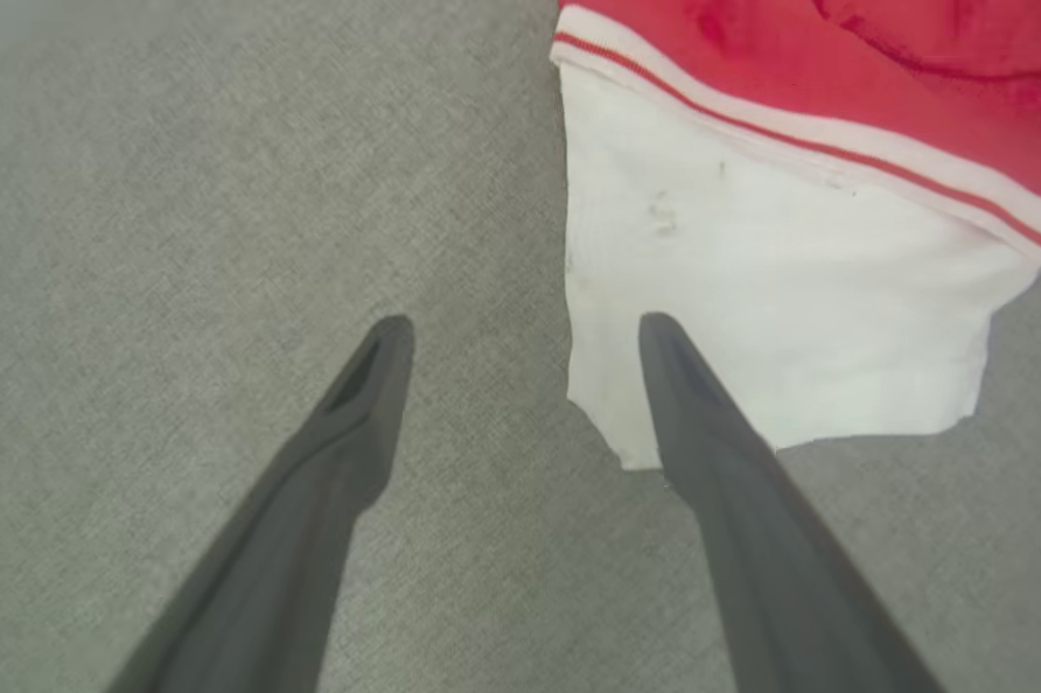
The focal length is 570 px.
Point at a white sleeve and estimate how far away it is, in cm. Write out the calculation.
Location: (773, 320)
Opposite edges: (565, 250), (973, 411)
Size in the image = √((973 − 565)² + (411 − 250)²) = 439 px
Actual size ≈ 13.2 cm
Depth = focal length × actual size / size in the image = 570 × 13.2 / 439 = 17.1 cm
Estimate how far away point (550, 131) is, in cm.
18.9
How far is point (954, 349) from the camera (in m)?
0.161
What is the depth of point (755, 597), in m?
0.061
